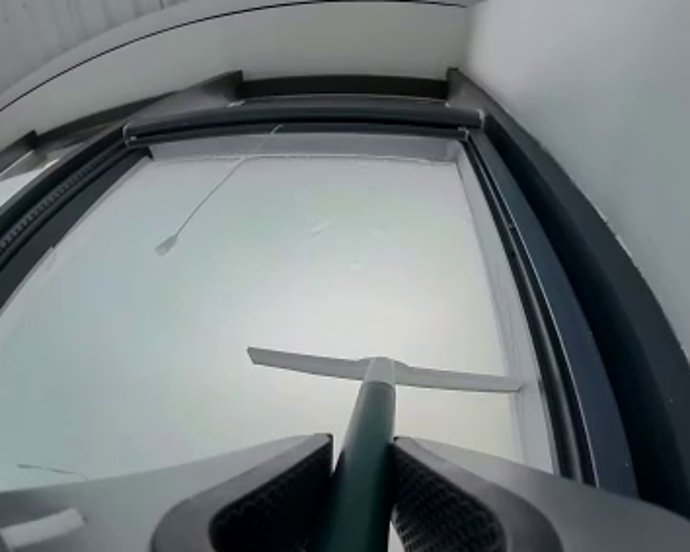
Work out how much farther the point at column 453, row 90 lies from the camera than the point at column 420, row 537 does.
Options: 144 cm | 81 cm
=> 81 cm
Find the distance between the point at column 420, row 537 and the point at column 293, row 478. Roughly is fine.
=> 4 cm
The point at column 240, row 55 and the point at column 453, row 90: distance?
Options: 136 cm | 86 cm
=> 86 cm
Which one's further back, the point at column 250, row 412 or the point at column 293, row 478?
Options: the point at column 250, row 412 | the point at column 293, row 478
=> the point at column 250, row 412
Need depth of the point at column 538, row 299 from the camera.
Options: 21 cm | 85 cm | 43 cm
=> 21 cm
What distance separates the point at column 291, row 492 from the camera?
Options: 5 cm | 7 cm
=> 7 cm
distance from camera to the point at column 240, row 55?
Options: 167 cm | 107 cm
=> 107 cm
